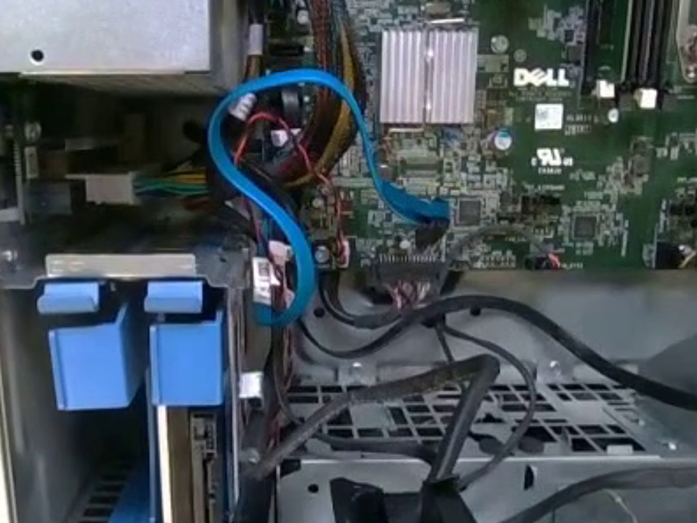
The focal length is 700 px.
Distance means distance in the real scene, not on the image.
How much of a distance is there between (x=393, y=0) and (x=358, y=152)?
0.228 feet

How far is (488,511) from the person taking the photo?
28.9 cm

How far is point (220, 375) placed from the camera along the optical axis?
20.8 centimetres

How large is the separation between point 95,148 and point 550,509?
0.223m

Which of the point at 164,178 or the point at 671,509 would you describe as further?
the point at 671,509

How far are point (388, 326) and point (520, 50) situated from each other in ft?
0.481

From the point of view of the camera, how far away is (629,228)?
360 mm

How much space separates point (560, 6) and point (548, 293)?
0.460 feet

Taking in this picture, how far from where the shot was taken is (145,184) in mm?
254

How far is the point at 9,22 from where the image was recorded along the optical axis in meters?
0.175

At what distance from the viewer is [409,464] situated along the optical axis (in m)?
0.283

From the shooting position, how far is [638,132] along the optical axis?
351 millimetres

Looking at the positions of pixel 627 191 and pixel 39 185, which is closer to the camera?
pixel 39 185

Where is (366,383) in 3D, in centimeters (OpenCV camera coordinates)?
(0.9, 6.4, 36.6)

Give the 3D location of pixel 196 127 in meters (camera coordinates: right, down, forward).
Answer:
(-0.071, -0.062, 0.323)

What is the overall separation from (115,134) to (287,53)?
86 mm

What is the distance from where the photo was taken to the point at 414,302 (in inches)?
13.64

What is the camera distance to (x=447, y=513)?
134 mm

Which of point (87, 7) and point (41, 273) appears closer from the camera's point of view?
point (87, 7)

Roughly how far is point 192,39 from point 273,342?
139 millimetres

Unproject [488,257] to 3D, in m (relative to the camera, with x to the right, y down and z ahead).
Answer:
(0.069, -0.001, 0.353)

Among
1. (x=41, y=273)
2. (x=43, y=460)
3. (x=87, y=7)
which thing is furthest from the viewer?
(x=43, y=460)

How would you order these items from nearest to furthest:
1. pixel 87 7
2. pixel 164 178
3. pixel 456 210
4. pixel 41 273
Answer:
pixel 87 7, pixel 41 273, pixel 164 178, pixel 456 210
